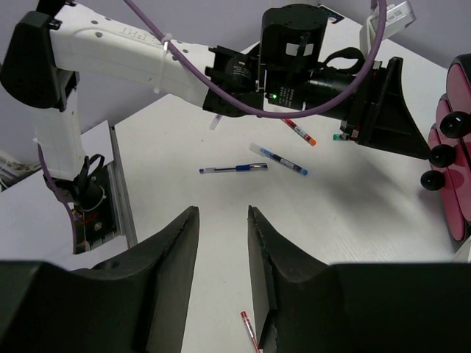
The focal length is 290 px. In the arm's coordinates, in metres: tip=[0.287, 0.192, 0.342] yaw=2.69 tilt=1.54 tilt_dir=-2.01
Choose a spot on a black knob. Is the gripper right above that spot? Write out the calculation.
Black knob: at (455, 126)
Spot straight below the gripper: (303, 328)
Error right in the image ~ 0.210 m
Error up in the image ~ 0.164 m
Image right, in the arm's axes = (cos(yaw), sin(yaw)) = (cos(2.69), sin(2.69)) = (-0.900, 0.436)
Image up, in the arm's axes = (-sin(yaw), cos(yaw)) = (-0.436, -0.900)
Move = error right * image right + error up * image up = 0.210 * (-0.900, 0.436) + 0.164 * (-0.436, -0.900) = (-0.261, -0.056) m
Target = tip + move = (0.287, 0.192) + (-0.261, -0.056) = (0.026, 0.136) m
Length of the move = sqrt((-0.261)**2 + (-0.056)**2) = 0.267 m
Lined up (within 0.02 m)? 0.267 >= 0.02, so no
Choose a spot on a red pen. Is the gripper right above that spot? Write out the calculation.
Red pen: at (249, 326)
Spot straight below the gripper: (303, 328)
Error right in the image ~ -0.078 m
Error up in the image ~ 0.005 m
Image right, in the arm's axes = (cos(yaw), sin(yaw)) = (cos(2.69), sin(2.69)) = (-0.900, 0.436)
Image up, in the arm's axes = (-sin(yaw), cos(yaw)) = (-0.436, -0.900)
Move = error right * image right + error up * image up = -0.078 * (-0.900, 0.436) + 0.005 * (-0.436, -0.900) = (0.068, -0.039) m
Target = tip + move = (0.287, 0.192) + (0.068, -0.039) = (0.355, 0.153) m
Length of the move = sqrt(0.068**2 + (-0.039)**2) = 0.078 m
Lined up (within 0.02 m)? 0.078 >= 0.02, so no
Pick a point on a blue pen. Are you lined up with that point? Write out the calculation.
Blue pen: at (252, 167)
Spot straight below the gripper: (303, 328)
Error right in the image ~ -0.060 m
Error up in the image ~ 0.294 m
Image right, in the arm's axes = (cos(yaw), sin(yaw)) = (cos(2.69), sin(2.69)) = (-0.900, 0.436)
Image up, in the arm's axes = (-sin(yaw), cos(yaw)) = (-0.436, -0.900)
Move = error right * image right + error up * image up = -0.060 * (-0.900, 0.436) + 0.294 * (-0.436, -0.900) = (-0.074, -0.291) m
Target = tip + move = (0.287, 0.192) + (-0.074, -0.291) = (0.213, -0.099) m
Length of the move = sqrt((-0.074)**2 + (-0.291)**2) = 0.300 m
Lined up (within 0.02 m)? 0.300 >= 0.02, so no
